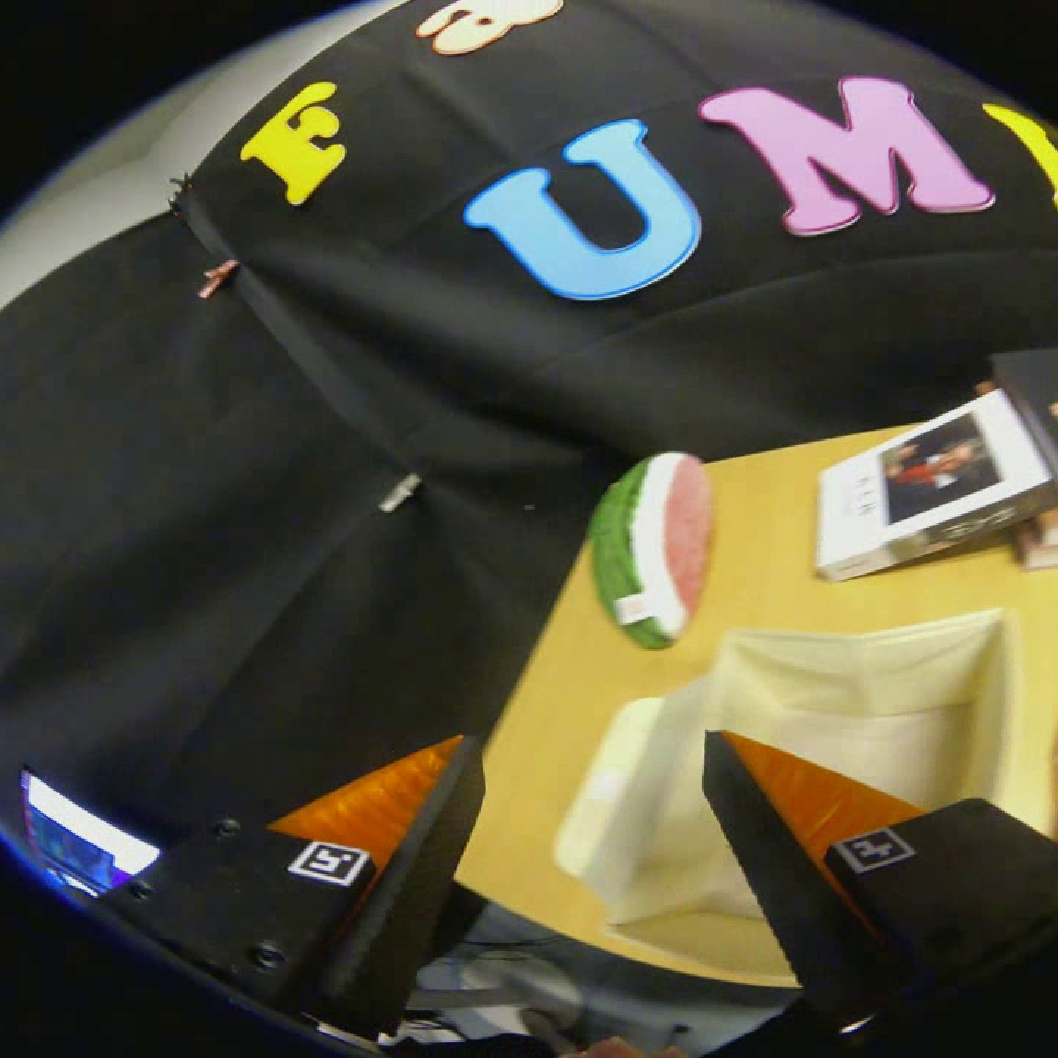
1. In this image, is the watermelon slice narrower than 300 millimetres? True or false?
true
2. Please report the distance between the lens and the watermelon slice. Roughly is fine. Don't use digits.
five hundred forty-three millimetres
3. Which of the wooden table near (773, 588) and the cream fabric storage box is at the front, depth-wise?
the cream fabric storage box
